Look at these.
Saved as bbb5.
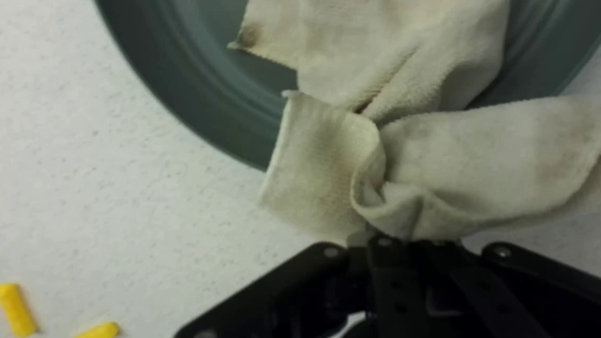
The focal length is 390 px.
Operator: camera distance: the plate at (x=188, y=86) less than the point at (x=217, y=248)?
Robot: Yes.
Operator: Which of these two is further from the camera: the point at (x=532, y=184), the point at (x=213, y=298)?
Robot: The point at (x=213, y=298).
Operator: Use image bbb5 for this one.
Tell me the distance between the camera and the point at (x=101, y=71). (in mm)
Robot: 257 mm.
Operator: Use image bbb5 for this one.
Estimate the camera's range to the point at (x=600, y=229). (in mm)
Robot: 234 mm.
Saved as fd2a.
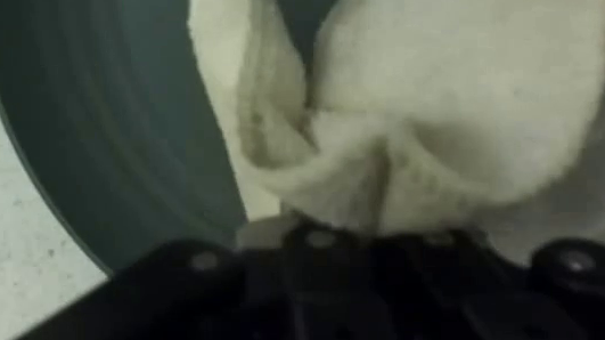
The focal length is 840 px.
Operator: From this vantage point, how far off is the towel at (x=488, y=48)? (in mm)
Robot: 143 mm.
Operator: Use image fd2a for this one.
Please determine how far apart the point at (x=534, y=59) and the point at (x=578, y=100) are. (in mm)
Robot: 9 mm.
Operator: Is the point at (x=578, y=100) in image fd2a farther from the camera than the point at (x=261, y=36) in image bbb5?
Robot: No.
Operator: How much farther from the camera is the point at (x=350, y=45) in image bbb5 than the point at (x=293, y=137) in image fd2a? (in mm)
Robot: 54 mm.
